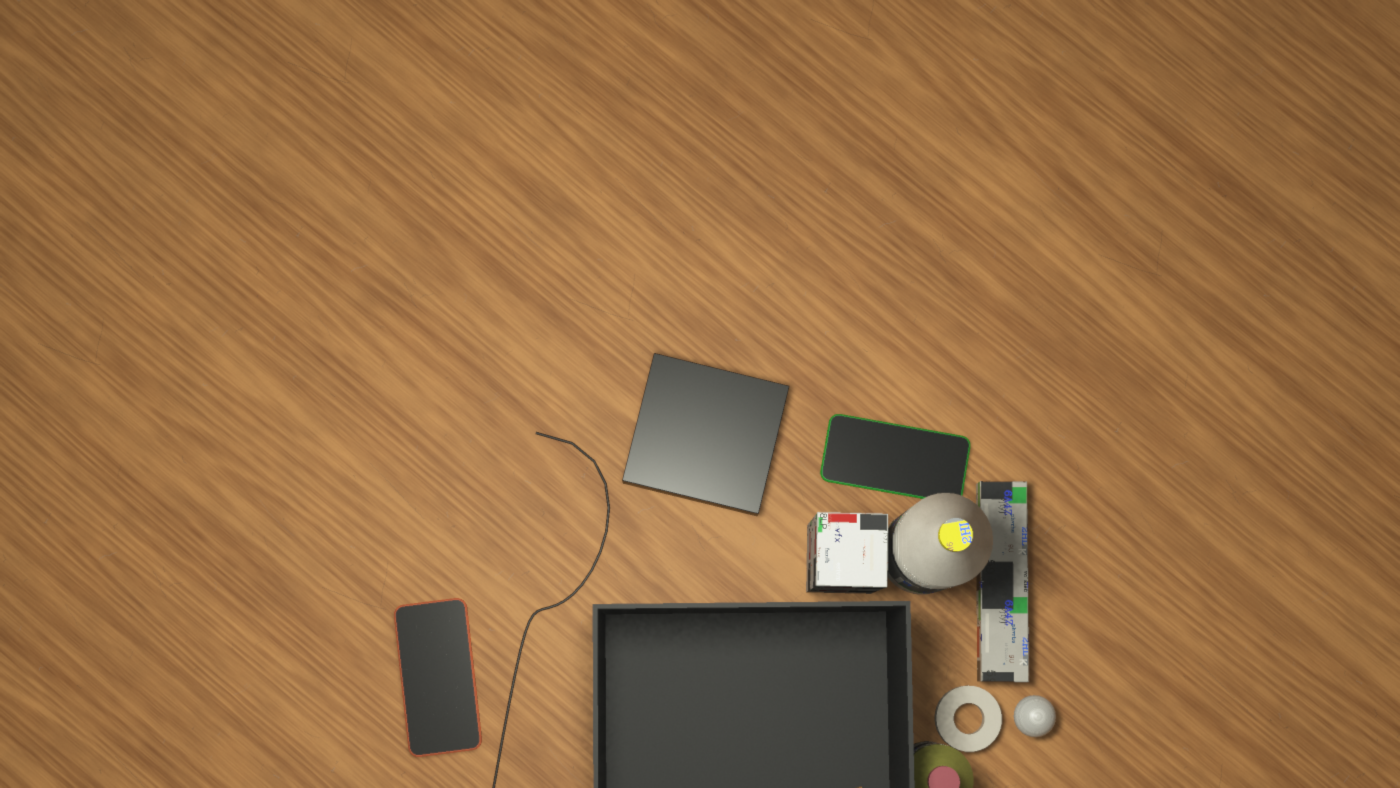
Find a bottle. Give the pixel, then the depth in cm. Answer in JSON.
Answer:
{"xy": [938, 544], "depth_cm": 208.5}

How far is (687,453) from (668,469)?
2.6 cm

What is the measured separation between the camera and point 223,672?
2353mm

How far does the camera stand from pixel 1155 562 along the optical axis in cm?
237.2

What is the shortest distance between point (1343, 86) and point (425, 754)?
1201 millimetres

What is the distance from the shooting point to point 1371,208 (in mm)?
2419

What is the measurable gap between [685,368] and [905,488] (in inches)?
10.31

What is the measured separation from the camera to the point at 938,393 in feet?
7.850

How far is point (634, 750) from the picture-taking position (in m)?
2.343

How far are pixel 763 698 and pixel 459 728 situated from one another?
0.315 metres

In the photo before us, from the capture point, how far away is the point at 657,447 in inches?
92.25

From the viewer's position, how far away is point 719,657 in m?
2.355

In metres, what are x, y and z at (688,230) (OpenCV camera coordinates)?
(-0.012, -0.173, 2.412)

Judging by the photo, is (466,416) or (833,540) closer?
(833,540)

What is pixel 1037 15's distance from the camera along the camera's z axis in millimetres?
2443

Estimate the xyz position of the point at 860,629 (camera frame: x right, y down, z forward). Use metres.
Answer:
(0.167, 0.244, 2.359)
